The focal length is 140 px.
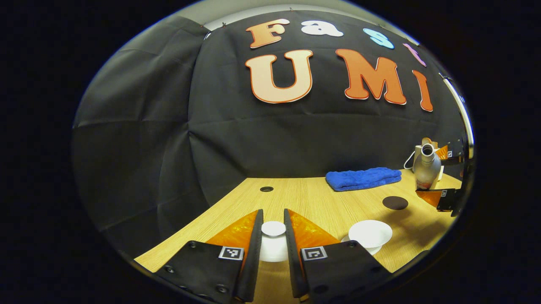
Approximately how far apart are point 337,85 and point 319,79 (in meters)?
0.085

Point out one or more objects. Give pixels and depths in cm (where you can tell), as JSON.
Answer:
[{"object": "dark round coaster", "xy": [394, 202]}, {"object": "white teacup lid", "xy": [273, 228], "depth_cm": 10.2}, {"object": "folded blue towel", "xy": [363, 178], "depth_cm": 48.0}]

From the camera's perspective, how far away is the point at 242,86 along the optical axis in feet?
1.888

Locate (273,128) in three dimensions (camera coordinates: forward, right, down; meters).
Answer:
(0.619, 0.013, -0.140)

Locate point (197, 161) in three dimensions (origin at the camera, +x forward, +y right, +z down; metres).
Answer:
(0.640, -0.386, 0.034)

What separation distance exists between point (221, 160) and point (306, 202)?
483mm

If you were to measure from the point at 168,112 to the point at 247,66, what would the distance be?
1.506ft

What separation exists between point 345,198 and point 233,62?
87.3 centimetres

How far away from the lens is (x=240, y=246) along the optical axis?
73 millimetres

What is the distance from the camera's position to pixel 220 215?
0.345 m

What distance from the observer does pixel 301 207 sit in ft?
1.291

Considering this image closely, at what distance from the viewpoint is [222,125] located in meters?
0.633

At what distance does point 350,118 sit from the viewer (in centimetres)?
50.7

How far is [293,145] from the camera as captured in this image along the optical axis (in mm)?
624

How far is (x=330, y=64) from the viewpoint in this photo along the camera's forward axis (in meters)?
0.445

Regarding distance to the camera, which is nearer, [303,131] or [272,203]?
[272,203]

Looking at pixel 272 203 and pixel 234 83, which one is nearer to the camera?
pixel 272 203

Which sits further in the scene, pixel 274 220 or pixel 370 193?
pixel 370 193
